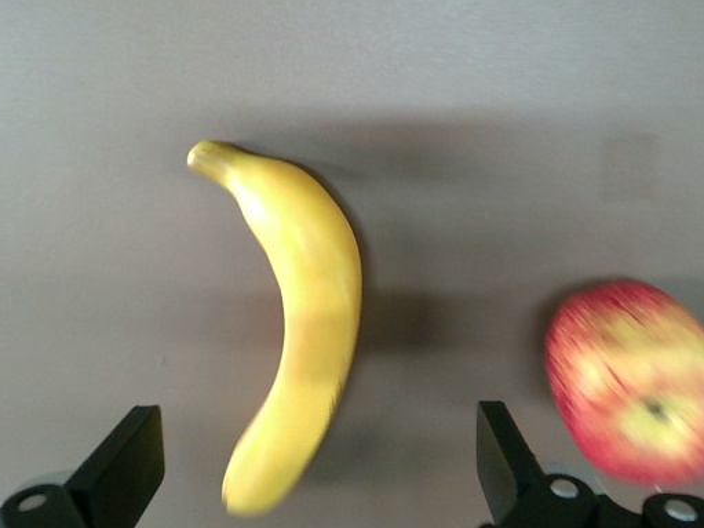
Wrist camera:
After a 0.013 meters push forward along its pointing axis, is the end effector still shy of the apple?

Yes

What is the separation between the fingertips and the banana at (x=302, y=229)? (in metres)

Around 0.087 meters

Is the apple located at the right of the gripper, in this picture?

Yes

